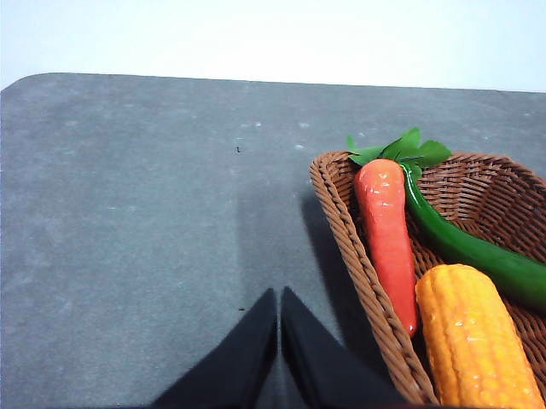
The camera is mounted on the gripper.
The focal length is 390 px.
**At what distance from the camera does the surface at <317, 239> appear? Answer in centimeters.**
It's roughly 34.3 centimeters from the lens.

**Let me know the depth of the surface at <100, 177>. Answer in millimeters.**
I'd say 397 millimeters.

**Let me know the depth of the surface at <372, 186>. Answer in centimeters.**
Estimated at 29.8 centimeters.

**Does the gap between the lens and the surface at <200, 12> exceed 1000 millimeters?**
Nope.

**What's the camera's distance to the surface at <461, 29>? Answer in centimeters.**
71.1 centimeters or so.

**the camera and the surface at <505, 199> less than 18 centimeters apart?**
Nope.

